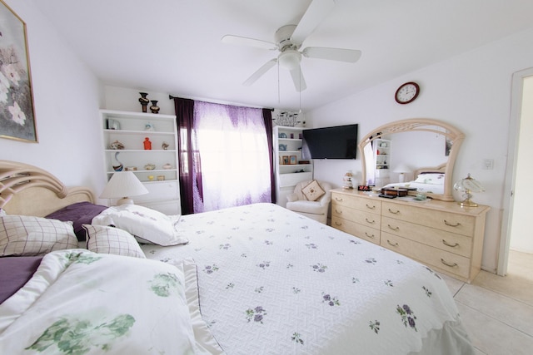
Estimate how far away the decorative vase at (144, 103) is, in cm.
269.5
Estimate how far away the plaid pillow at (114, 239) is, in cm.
98.7
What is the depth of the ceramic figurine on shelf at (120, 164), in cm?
270.5
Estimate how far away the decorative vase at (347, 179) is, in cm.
317.6
